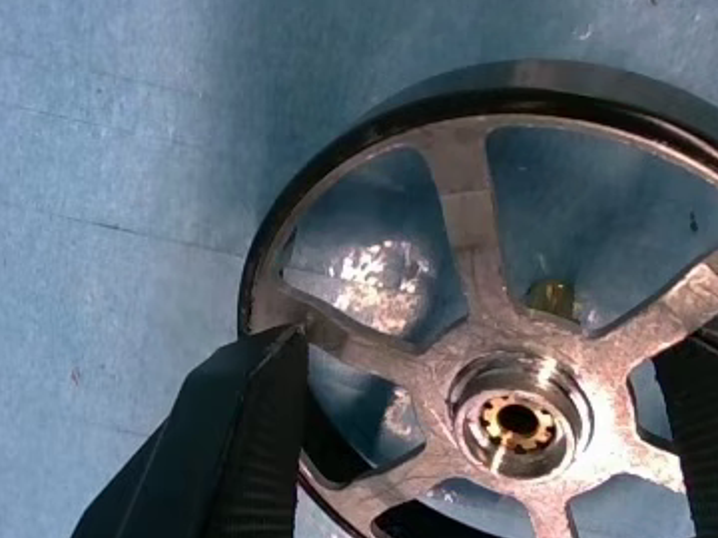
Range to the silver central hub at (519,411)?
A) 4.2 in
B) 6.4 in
A
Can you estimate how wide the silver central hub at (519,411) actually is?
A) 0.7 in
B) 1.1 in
A
